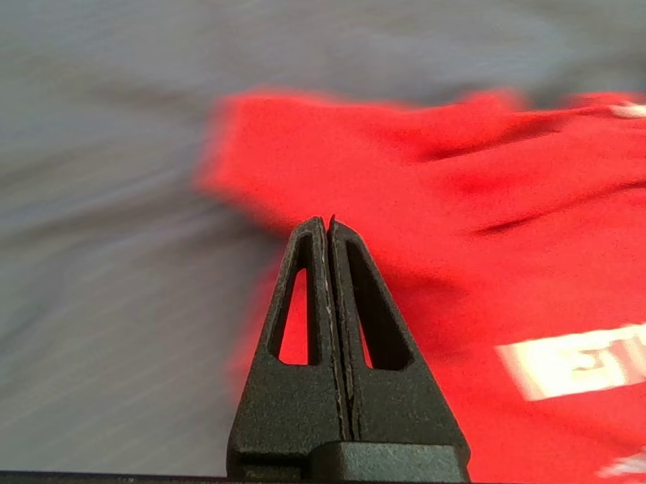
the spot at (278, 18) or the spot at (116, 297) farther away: the spot at (278, 18)
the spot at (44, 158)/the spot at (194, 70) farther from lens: the spot at (194, 70)
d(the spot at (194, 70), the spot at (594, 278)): 8 inches
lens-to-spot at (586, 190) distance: 8 inches
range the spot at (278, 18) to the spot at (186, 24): 2 inches
